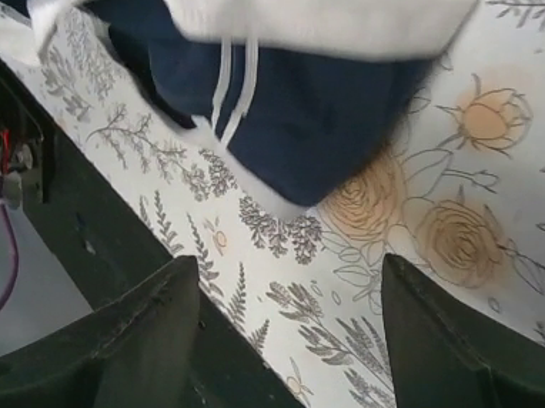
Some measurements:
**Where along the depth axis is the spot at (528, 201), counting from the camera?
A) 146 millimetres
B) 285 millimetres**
A

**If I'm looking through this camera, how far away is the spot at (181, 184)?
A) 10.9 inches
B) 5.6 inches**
A

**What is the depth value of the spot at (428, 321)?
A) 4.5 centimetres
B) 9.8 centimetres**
B

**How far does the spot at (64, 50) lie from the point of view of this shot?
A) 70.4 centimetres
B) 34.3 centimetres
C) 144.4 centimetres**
B

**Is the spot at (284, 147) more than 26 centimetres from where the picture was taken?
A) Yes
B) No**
B

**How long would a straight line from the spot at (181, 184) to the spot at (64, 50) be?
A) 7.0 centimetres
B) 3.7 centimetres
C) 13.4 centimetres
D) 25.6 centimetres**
C

